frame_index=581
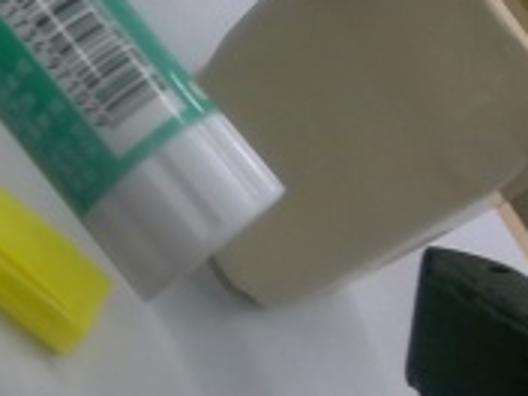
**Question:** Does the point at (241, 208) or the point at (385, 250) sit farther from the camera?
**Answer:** the point at (385, 250)

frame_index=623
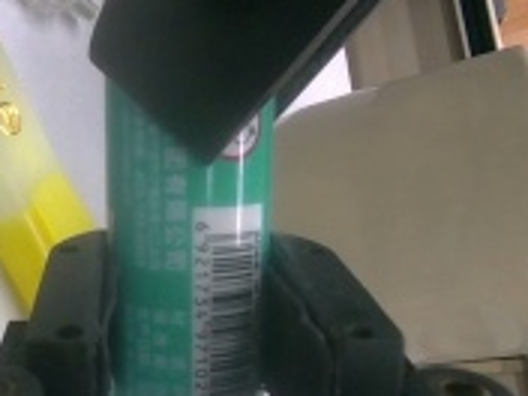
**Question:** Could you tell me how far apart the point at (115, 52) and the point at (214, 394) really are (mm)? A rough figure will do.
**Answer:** approximately 48 mm

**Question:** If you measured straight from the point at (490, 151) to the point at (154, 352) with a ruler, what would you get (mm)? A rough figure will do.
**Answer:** approximately 119 mm

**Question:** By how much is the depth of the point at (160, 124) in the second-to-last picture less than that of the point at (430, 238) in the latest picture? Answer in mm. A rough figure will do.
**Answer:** 101 mm

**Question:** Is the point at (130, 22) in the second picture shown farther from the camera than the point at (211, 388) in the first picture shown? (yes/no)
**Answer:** no

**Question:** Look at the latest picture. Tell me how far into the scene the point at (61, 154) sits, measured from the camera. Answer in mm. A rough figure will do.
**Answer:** approximately 167 mm

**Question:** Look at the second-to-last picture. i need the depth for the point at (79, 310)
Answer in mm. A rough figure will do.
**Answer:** approximately 149 mm

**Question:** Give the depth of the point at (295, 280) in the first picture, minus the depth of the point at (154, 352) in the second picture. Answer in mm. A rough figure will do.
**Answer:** 113 mm

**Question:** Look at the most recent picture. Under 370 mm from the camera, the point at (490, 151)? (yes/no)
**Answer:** yes

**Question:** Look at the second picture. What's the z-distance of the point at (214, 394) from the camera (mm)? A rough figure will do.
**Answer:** approximately 89 mm

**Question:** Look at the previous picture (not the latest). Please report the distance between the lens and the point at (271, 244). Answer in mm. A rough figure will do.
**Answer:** approximately 193 mm

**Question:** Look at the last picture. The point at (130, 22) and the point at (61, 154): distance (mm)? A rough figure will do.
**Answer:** approximately 109 mm

